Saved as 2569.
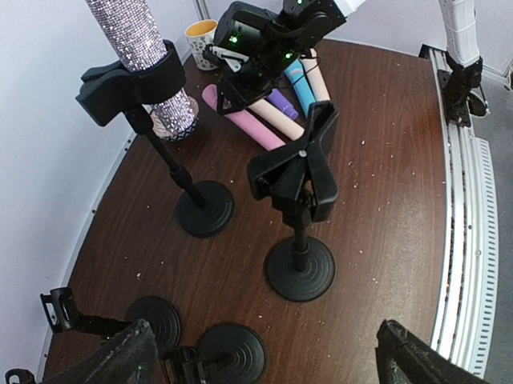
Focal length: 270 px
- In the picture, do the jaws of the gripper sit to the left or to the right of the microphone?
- Right
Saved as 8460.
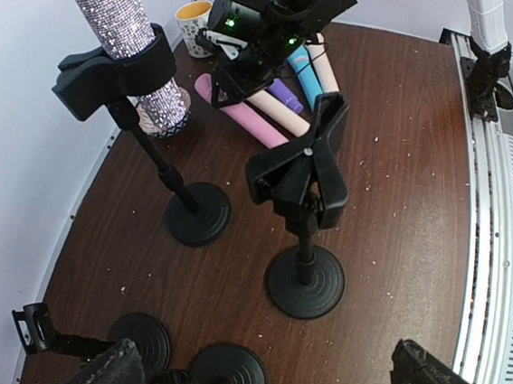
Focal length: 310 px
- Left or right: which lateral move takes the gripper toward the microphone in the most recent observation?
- Left
